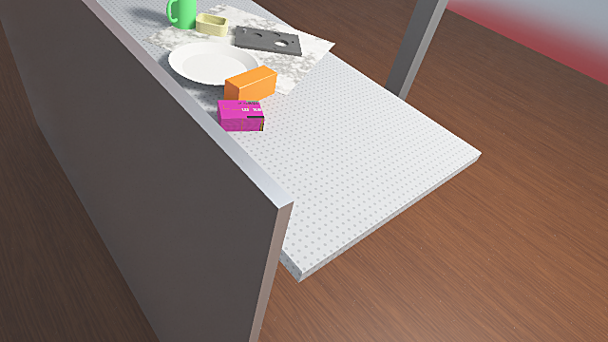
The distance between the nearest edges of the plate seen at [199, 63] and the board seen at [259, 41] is 0.044 metres.
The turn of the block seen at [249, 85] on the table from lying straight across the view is 52°.
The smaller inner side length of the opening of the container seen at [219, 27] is 0.059 metres.
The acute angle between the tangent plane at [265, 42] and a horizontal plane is 1°.
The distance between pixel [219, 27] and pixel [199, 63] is 0.190 metres.
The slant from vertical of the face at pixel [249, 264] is 0°.
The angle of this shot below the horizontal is 41°.
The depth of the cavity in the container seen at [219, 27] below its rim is 0.025 metres.
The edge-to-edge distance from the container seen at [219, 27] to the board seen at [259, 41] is 0.023 metres.
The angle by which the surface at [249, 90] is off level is 89°.
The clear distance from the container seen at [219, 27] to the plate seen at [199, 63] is 0.092 metres.
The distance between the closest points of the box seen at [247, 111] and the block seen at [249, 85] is 0.009 metres.
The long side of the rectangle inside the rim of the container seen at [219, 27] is 0.076 metres.
